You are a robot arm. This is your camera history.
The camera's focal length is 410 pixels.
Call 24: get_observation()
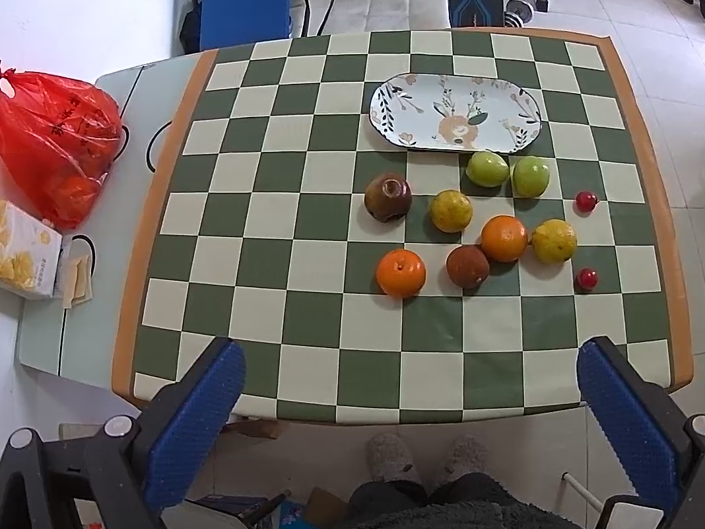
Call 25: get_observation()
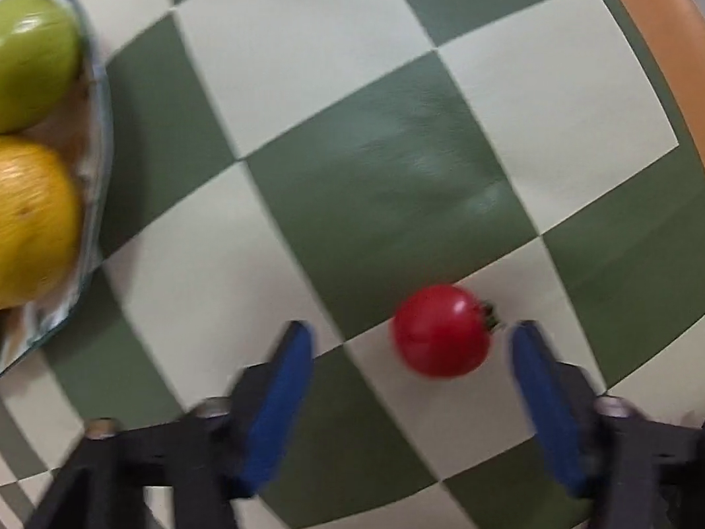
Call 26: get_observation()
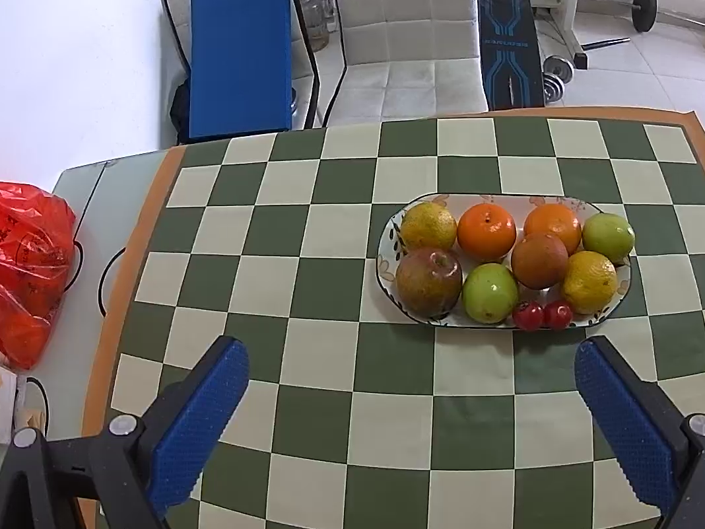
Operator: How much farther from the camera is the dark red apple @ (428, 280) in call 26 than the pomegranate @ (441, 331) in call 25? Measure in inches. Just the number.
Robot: 9.6
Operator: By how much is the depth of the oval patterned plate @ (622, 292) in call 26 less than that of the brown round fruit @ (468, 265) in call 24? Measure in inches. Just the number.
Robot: 4.7
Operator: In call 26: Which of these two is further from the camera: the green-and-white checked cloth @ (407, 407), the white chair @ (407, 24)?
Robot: white chair
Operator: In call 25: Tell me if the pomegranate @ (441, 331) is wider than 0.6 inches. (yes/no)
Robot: yes
